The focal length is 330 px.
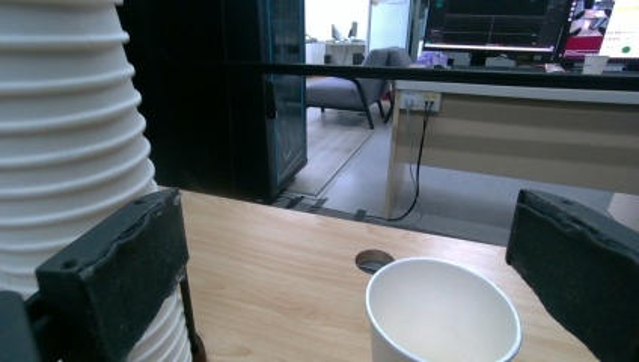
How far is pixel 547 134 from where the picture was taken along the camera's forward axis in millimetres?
1360

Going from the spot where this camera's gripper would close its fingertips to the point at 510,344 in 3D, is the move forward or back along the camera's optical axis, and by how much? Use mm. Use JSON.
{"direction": "forward", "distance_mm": 63}

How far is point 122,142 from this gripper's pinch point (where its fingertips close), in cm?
11.9

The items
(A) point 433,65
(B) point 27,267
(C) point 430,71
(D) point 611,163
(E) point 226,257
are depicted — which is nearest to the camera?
(B) point 27,267

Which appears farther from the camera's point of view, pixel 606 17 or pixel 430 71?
pixel 606 17

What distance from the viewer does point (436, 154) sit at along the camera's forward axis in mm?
1541

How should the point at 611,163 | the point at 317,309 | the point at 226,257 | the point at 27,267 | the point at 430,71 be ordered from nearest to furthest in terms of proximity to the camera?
the point at 27,267 → the point at 317,309 → the point at 226,257 → the point at 430,71 → the point at 611,163

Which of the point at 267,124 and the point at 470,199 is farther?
the point at 470,199

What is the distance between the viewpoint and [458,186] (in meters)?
2.153

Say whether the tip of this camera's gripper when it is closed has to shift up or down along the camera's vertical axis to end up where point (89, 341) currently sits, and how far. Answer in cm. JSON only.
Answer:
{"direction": "down", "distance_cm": 2.1}

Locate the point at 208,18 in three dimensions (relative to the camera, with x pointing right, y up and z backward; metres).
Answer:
(-0.450, 0.664, -1.337)

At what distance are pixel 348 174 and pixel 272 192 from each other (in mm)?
744

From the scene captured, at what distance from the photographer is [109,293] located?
6.0cm

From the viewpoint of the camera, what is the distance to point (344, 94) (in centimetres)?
332.4

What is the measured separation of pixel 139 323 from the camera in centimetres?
6.8

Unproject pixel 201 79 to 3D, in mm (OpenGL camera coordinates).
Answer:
(-517, 448, -1440)

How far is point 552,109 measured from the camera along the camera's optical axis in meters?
1.320

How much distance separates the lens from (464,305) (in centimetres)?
22.2

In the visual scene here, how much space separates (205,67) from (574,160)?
1588 mm

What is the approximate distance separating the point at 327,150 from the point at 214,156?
1.358 m

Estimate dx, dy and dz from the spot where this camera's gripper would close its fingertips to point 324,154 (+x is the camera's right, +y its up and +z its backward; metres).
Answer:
(0.044, 0.221, -2.593)

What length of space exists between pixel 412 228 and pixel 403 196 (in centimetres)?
28.4

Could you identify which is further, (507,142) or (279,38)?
(279,38)

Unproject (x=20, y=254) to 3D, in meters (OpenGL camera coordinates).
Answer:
(-0.139, -0.034, -0.152)

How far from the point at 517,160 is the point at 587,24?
0.717m

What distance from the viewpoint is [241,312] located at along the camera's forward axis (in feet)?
1.085

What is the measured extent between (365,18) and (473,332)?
4.981m
